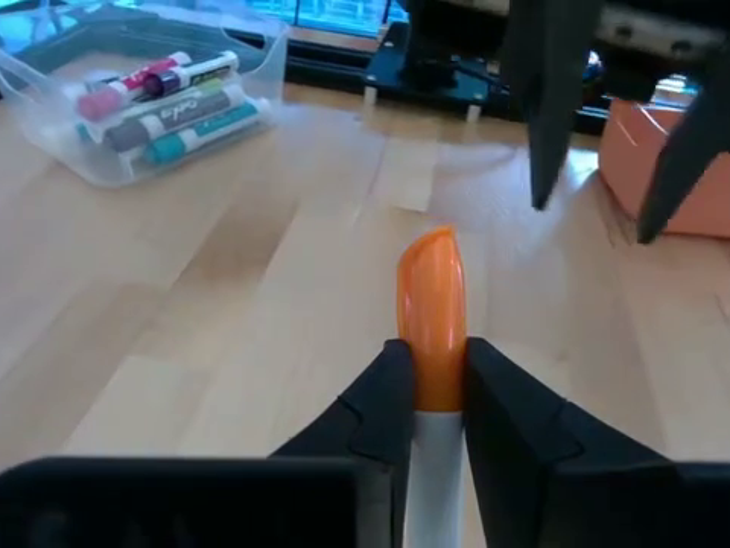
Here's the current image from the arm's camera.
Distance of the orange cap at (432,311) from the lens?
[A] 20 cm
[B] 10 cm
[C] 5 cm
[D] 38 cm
B
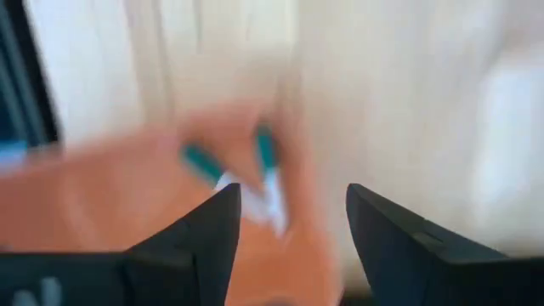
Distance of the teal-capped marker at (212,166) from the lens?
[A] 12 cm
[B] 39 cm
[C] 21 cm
C
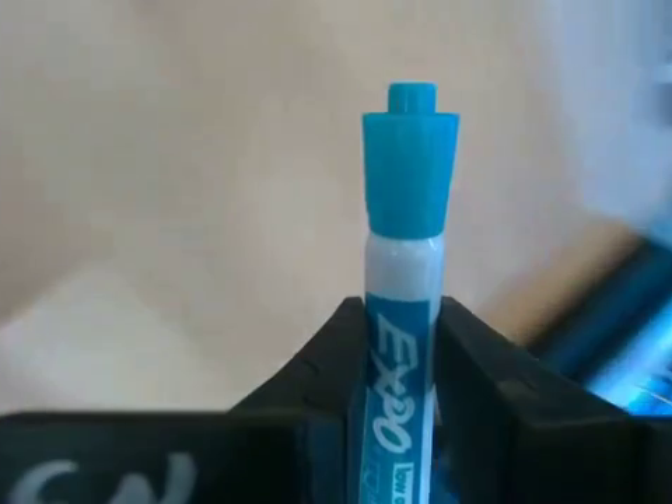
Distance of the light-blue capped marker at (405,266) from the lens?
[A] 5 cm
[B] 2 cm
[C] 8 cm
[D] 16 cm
C
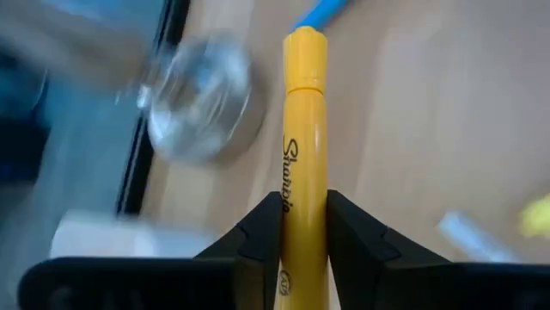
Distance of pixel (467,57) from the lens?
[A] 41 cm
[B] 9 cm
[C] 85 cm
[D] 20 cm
D
